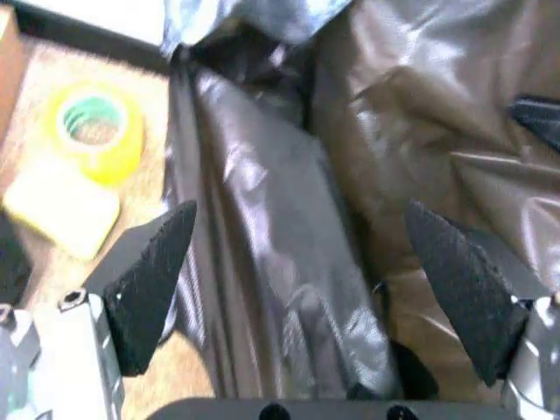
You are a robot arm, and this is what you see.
How far does the camera sit from the point at <157, 41>?
roughly 479mm
Can you measure the point at <32, 304> to the point at <56, 255>?
roughly 50mm
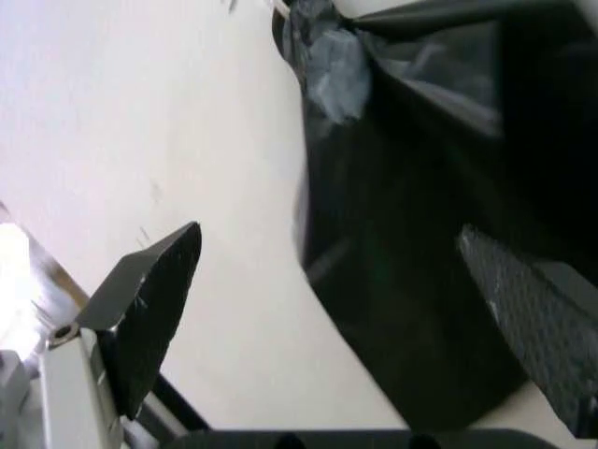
How far does the camera sit from the point at <476, 70>?
roughly 232mm
Can you measure the black bag at pixel <420, 215> to the point at <140, 138>?
roughly 426mm
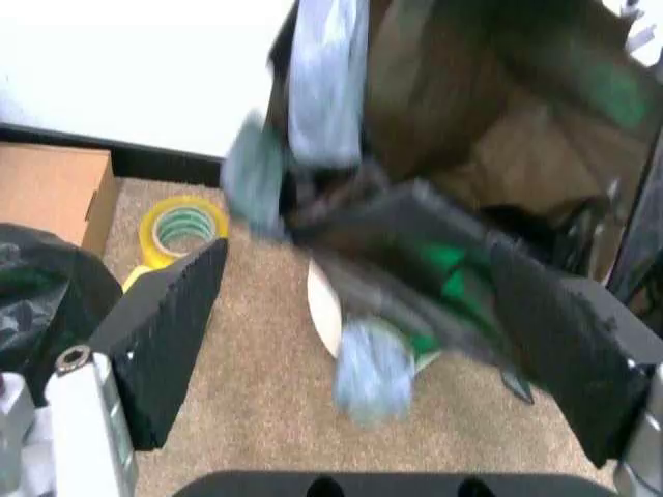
How far does the camera sit from the point at <54, 194>?
roughly 460mm
Can you measure the point at <242, 313> to the point at <297, 379>?
roughly 112mm
